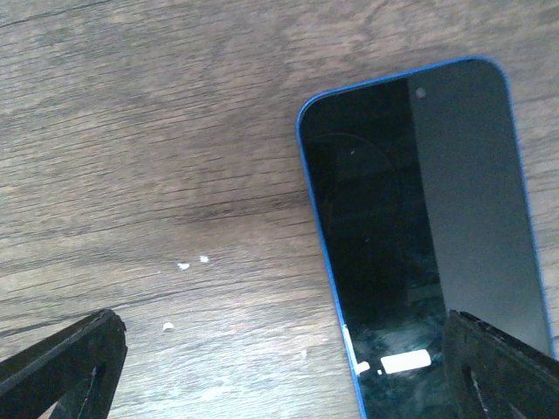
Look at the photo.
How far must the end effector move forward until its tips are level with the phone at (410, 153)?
1.6 inches

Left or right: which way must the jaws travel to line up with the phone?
Right

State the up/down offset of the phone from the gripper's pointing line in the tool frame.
Up by 1.6 inches

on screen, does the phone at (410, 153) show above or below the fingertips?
Above

